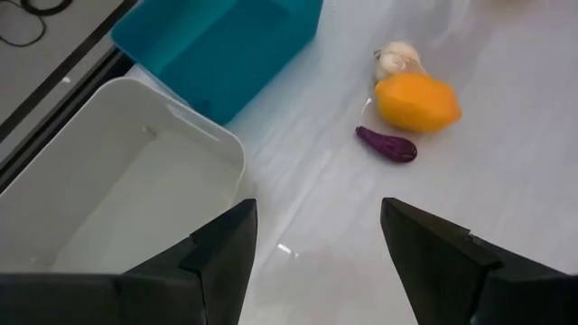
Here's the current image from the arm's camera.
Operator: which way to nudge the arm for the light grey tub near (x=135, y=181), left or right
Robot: Left.
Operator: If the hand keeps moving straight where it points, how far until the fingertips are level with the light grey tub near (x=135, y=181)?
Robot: Approx. 0.166 m.
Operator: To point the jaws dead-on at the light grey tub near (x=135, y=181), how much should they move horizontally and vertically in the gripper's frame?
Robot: Left 0.163 m, then down 0.057 m.
